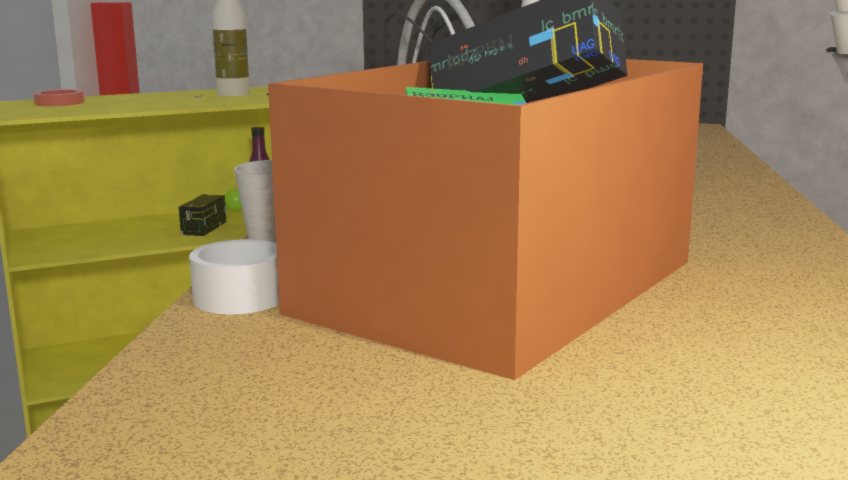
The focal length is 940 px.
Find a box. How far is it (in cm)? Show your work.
Pixel: (534, 51)
Edges: (431, 75), (622, 31)
Span in pixels = sqrt((622 - 431)**2 + (75 - 31)**2) = 196 px
Physical span ~ 19.9 cm
Depth = focal length * physical span / span in pixels = 940 * 19.9 / 196 = 95.4 cm
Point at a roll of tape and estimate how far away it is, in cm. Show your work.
Pixel: (235, 280)
Edges: (191, 279), (277, 274)
Span in pixels = sqrt((277 - 191)**2 + (279 - 274)**2) = 86 px
Physical span ~ 8.3 cm
Depth = focal length * physical span / span in pixels = 940 * 8.3 / 86 = 90.7 cm
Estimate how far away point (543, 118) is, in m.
0.72
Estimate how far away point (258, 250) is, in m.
0.97
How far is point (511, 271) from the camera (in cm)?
73.1
